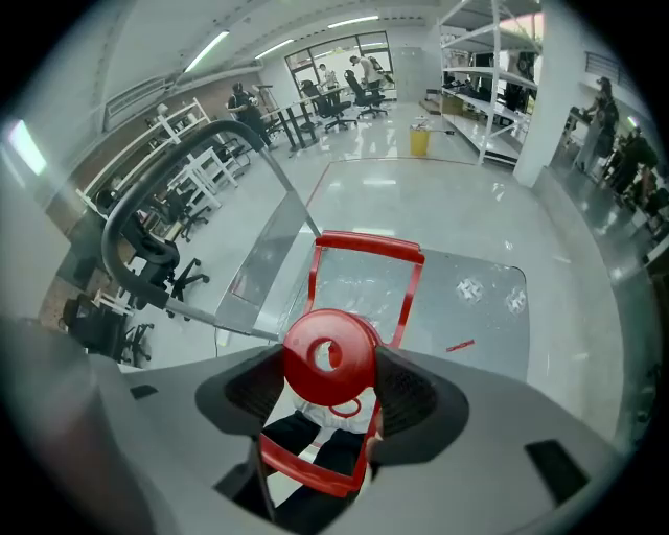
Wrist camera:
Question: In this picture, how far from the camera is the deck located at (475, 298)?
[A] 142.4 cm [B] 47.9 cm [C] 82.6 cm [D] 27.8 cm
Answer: B

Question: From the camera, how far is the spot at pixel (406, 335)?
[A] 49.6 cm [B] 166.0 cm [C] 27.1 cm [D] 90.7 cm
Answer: A

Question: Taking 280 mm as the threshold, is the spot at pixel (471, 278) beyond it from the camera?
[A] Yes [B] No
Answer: A

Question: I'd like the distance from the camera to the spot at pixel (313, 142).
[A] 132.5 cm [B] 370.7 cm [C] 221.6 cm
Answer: C

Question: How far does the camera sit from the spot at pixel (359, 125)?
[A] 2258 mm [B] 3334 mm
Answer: A

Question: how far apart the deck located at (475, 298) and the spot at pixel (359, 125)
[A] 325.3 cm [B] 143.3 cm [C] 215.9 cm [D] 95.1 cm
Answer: A

